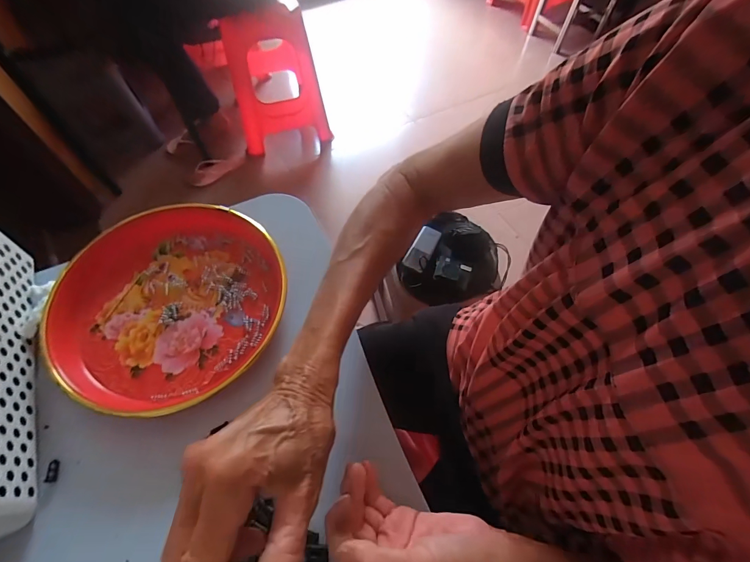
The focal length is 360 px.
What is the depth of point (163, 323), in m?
0.350
